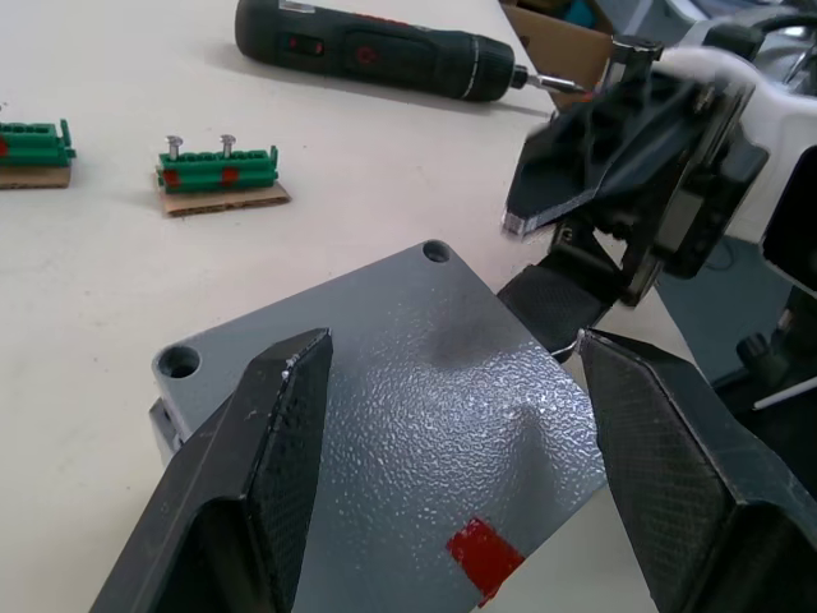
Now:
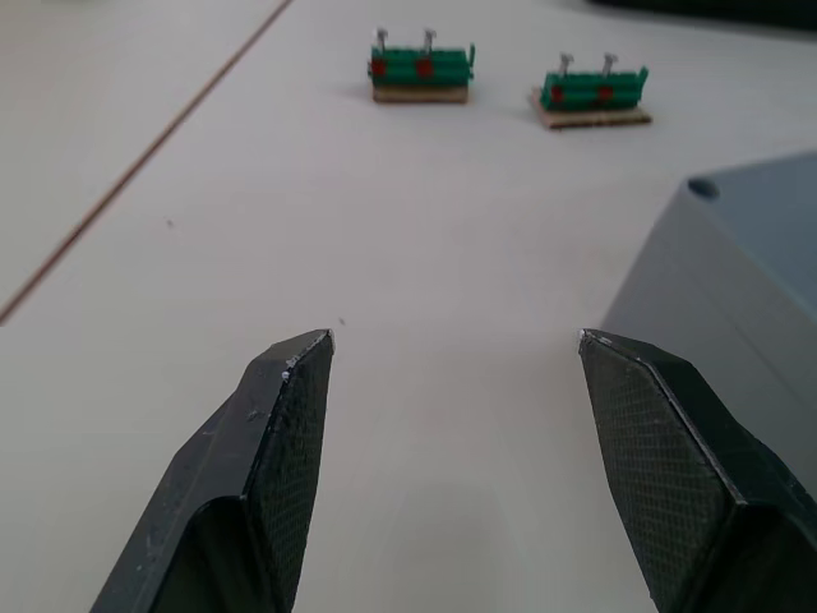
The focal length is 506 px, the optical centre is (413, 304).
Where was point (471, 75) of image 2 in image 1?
[72, 154]
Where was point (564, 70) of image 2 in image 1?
[176, 152]
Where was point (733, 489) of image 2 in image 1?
on the gripper
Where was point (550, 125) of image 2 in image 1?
[170, 213]
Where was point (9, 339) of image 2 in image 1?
out of view
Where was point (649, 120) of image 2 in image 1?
[287, 200]
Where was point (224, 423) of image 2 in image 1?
on the gripper
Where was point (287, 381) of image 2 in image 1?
on the gripper
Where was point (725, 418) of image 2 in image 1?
on the gripper
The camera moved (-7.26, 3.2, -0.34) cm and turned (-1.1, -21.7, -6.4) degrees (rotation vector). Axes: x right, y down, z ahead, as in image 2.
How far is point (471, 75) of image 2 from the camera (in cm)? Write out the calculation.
Same point in image 1: (72, 154)
Lens distortion: small
Corrected for the turn = (72, 154) rotated by (1.1, 21.7, 6.4) degrees = (317, 144)
Shift in x = 317 − 471 = -154 px
Pixels from centre = 317 − 413 = -96 px
Depth = (focal length × move right − pixels from centre × move ahead) ÷ shift = (506 × (-7.26) − (-96) × (-0.34)) ÷ (-154) = (-3673.56 − 32.64) ÷ (-154) = -3706.2 ÷ (-154) = 24.1 cm
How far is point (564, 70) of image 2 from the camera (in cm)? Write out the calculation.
Same point in image 1: (176, 152)
Lens distortion: small
Corrected for the turn = (176, 152) rotated by (1.1, 21.7, 6.4) degrees = (399, 142)
Shift in x = 399 − 564 = -165 px
Pixels from centre = 399 − 413 = -14 px
Depth = (focal length × move right − pixels from centre × move ahead) ÷ shift = (506 × (-7.26) − (-14) × (-0.34)) ÷ (-165) = (-3673.56 − 4.76) ÷ (-165) = -3678.32 ÷ (-165) = 22.3 cm
